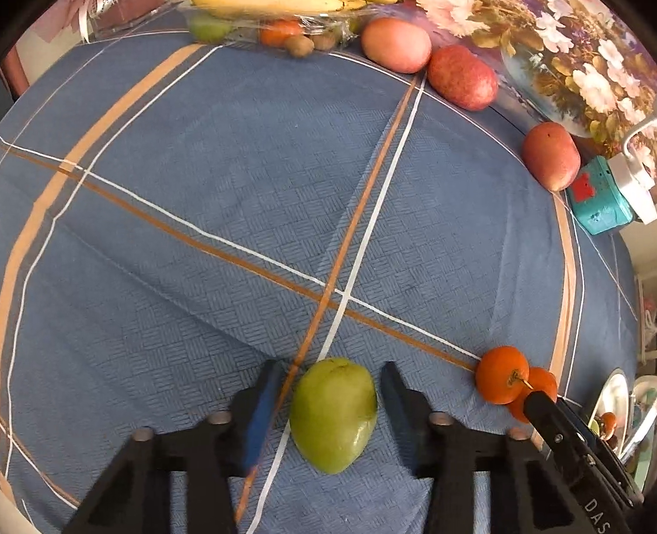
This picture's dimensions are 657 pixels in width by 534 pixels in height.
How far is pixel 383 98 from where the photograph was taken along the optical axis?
188 millimetres

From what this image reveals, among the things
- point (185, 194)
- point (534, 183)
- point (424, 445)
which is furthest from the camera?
point (534, 183)

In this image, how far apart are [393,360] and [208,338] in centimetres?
9.2

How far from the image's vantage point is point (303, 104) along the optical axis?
0.555ft

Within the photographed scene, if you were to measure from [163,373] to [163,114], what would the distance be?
0.573 feet

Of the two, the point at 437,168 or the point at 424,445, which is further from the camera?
the point at 437,168

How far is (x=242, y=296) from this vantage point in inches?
4.84

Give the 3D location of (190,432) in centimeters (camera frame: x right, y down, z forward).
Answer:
(-4.3, 5.0, 6.3)

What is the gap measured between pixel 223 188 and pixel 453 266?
0.143 metres

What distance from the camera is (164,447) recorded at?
5.6 centimetres

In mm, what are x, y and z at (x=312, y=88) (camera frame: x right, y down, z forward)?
(-12, -141, 177)

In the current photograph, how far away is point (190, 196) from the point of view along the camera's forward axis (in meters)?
0.132

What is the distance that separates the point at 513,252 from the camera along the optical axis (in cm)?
16.9

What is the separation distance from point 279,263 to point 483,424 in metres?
0.160

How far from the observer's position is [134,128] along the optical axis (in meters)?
0.138

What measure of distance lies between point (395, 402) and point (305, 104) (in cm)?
19.2

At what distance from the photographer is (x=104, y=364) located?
0.095 meters

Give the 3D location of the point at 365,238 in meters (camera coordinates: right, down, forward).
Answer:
(0.020, -0.016, 0.147)

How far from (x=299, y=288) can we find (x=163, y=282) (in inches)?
2.74

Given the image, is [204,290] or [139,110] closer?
[204,290]

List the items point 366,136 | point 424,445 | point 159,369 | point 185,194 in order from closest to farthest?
point 424,445 < point 159,369 < point 185,194 < point 366,136

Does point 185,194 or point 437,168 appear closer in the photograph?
point 185,194

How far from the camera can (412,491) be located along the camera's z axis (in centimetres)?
10.8
